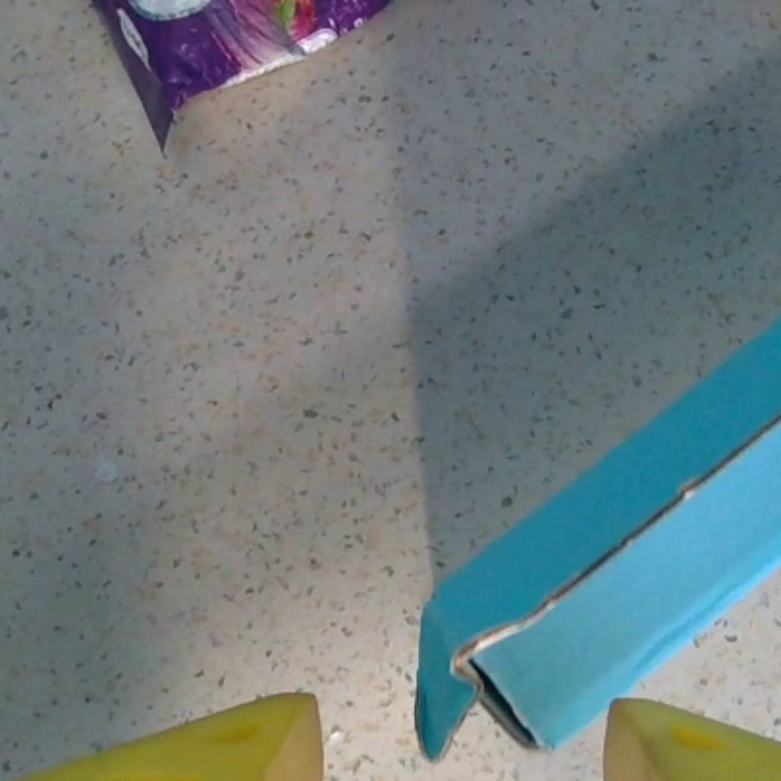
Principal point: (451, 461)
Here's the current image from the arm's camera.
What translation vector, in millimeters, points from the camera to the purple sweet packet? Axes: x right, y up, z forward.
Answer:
[-90, 138, 249]
